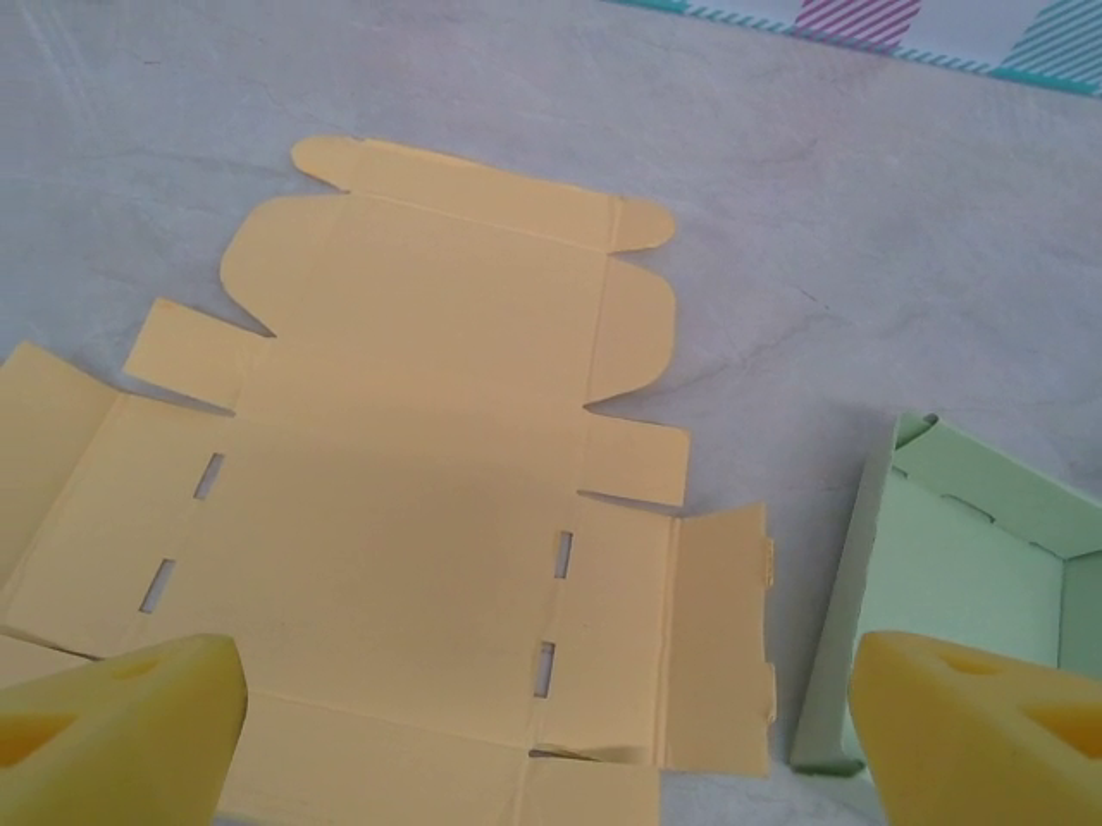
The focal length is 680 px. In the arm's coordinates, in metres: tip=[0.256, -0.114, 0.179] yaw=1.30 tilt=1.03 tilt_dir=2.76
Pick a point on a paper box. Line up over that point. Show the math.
Paper box: pixel (441, 611)
Going straight down, the gripper lands at: (459, 771)
Error right in the picture ≈ -0.010 m
Error up in the picture ≈ 0.053 m
Picture right, in the arm's axes = (cos(yaw), sin(yaw)) = (cos(1.30), sin(1.30)) = (0.267, 0.964)
Picture up, in the arm's axes = (-sin(yaw), cos(yaw)) = (-0.964, 0.267)
Move = error right · picture right + error up · picture up = -0.010 · (0.267, 0.964) + 0.053 · (-0.964, 0.267) = (-0.054, 0.005) m
Goal = tip + move = (0.256, -0.114) + (-0.054, 0.005) = (0.202, -0.109) m
Length of the move = √((-0.054)² + 0.005²) = 0.054 m
Lined up already (within 0.02 m)? 0.054 ≥ 0.02, so no
